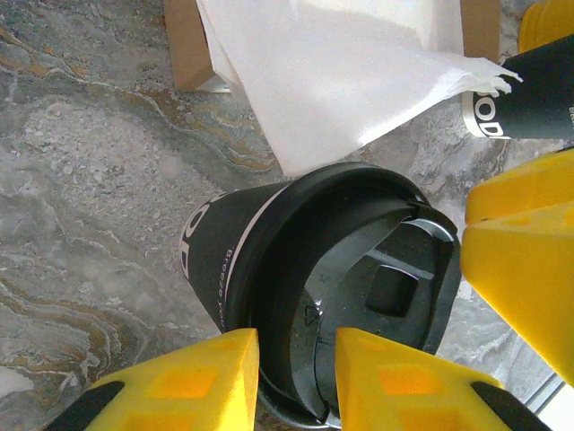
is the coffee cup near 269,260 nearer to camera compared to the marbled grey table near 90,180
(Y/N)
Y
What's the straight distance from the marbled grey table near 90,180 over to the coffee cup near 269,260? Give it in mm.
I get 121 mm.
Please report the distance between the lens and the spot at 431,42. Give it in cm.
It's 25.5 cm away.
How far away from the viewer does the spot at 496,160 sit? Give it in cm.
About 36.2 cm from the camera.
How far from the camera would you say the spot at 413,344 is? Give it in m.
I'd estimate 0.124 m.
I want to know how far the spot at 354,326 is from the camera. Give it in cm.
Around 10.7 cm.
